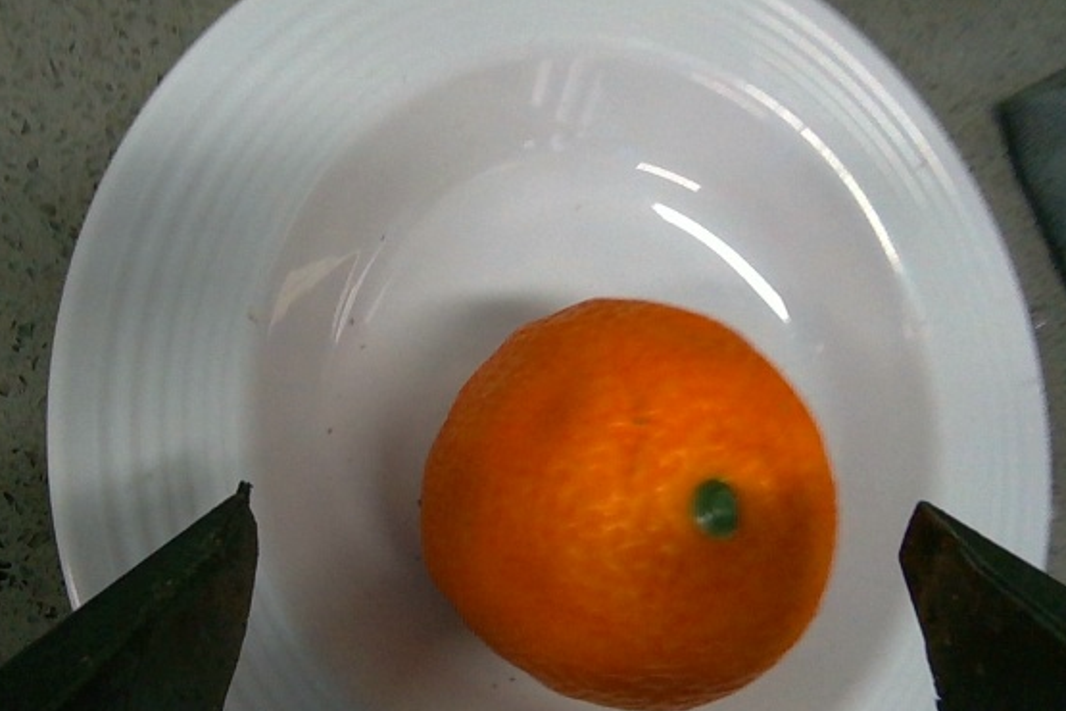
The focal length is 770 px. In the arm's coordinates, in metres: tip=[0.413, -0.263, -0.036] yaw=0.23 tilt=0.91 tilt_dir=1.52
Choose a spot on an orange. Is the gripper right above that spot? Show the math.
Orange: at (627, 496)
Where the gripper would land: (552, 536)
Error right in the picture ≈ 0.010 m
Error up in the picture ≈ 0.006 m
Picture right, in the arm's axes = (cos(yaw), sin(yaw)) = (cos(0.23), sin(0.23)) = (0.974, 0.228)
Picture up, in the arm's axes = (-sin(yaw), cos(yaw)) = (-0.228, 0.974)
Move = error right * picture right + error up * picture up = 0.010 * (0.974, 0.228) + 0.006 * (-0.228, 0.974) = (0.008, 0.008) m
Target = tip + move = (0.413, -0.263) + (0.008, 0.008) = (0.421, -0.255) m
Length of the move = sqrt(0.008^2 + 0.008^2) = 0.011 m
Lined up (within 0.02 m)? 0.011 < 0.02, so yes
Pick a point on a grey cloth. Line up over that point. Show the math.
Grey cloth: at (1059, 122)
Where the gripper would land: (552, 536)
Error right in the picture ≈ 0.183 m
Error up in the picture ≈ 0.143 m
Picture right, in the arm's axes = (cos(yaw), sin(yaw)) = (cos(0.23), sin(0.23)) = (0.974, 0.228)
Picture up, in the arm's axes = (-sin(yaw), cos(yaw)) = (-0.228, 0.974)
Move = error right * picture right + error up * picture up = 0.183 * (0.974, 0.228) + 0.143 * (-0.228, 0.974) = (0.146, 0.181) m
Target = tip + move = (0.413, -0.263) + (0.146, 0.181) = (0.559, -0.082) m
Length of the move = sqrt(0.146^2 + 0.181^2) = 0.233 m
Already lined up (within 0.02 m)? 0.233 >= 0.02, so no
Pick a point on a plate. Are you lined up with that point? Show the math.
Plate: at (460, 127)
Where the gripper would land: (552, 536)
Error right in the picture ≈ -0.008 m
Error up in the picture ≈ 0.090 m
Picture right, in the arm's axes = (cos(yaw), sin(yaw)) = (cos(0.23), sin(0.23)) = (0.974, 0.228)
Picture up, in the arm's axes = (-sin(yaw), cos(yaw)) = (-0.228, 0.974)
Move = error right * picture right + error up * picture up = -0.008 * (0.974, 0.228) + 0.090 * (-0.228, 0.974) = (-0.028, 0.086) m
Target = tip + move = (0.413, -0.263) + (-0.028, 0.086) = (0.385, -0.177) m
Length of the move = sqrt((-0.028)^2 + 0.086^2) = 0.090 m
Lined up (within 0.02 m)? 0.090 >= 0.02, so no
